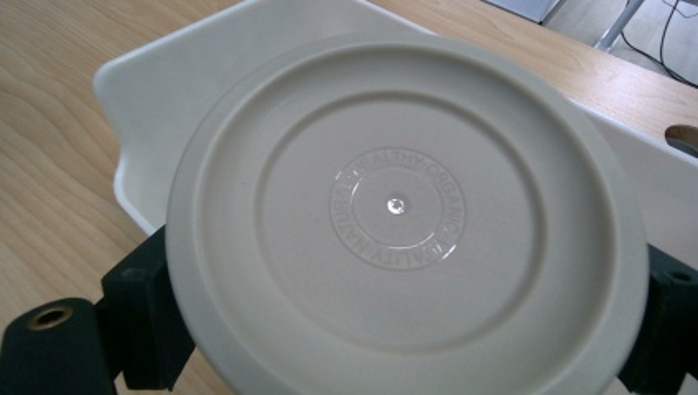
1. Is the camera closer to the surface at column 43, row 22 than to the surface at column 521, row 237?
nope
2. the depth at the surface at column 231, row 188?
approximately 2.8 inches
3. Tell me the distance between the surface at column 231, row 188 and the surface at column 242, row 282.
approximately 0.8 inches
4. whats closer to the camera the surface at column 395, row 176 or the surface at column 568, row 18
the surface at column 395, row 176
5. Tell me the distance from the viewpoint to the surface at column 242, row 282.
approximately 2.5 inches
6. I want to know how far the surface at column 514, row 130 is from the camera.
approximately 3.1 inches
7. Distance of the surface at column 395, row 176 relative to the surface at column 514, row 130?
approximately 1.1 inches
